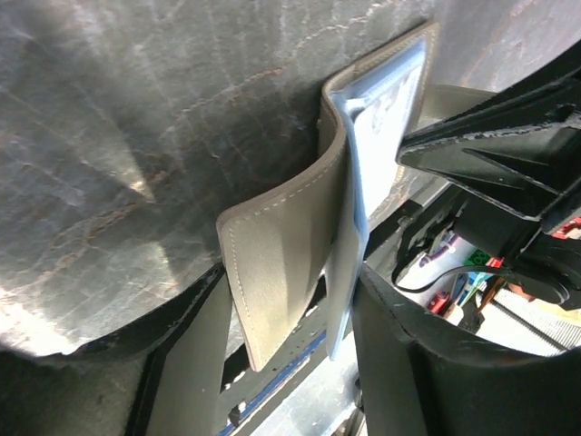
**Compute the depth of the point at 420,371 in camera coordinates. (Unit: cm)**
6.4 centimetres

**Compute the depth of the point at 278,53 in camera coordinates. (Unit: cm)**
12.8 centimetres

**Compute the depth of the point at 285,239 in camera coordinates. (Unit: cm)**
12.8 centimetres

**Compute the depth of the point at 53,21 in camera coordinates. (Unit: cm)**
8.0 centimetres

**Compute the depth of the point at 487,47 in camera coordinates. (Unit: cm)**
25.1 centimetres

